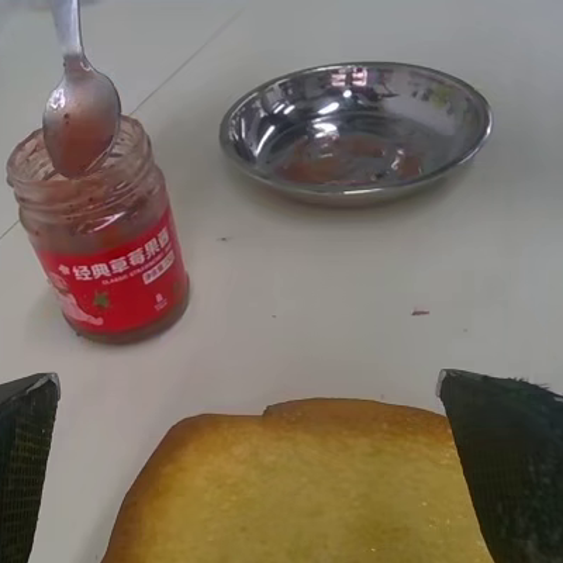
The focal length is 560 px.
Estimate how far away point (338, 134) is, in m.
0.326
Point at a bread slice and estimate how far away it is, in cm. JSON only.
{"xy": [303, 541], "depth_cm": 15.1}
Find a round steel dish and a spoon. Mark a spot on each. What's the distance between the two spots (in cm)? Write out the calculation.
Round steel dish: at (342, 134), depth ≈ 32.5 cm
Spoon: at (80, 123), depth ≈ 19.1 cm
Difference in the image plane ≈ 13.3 cm
Depth difference = 32.5 - 19.1 = 13.4 cm
Straight-line distance = √(difference in the image plane² + depth difference²) = √(13.3² + 13.4²) = 18.9 cm
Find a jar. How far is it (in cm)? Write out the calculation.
Pixel: (99, 228)
Edges: (35, 251), (169, 210)
Apparent span = √((169 - 35)² + (251 - 210)²) = 140 px
Actual span ≈ 5.4 cm
Distance from the camera = focal length · actual span / apparent span = 560 · 5.4 / 140 = 21.6 cm
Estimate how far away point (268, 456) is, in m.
0.172
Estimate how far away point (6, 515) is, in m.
0.076
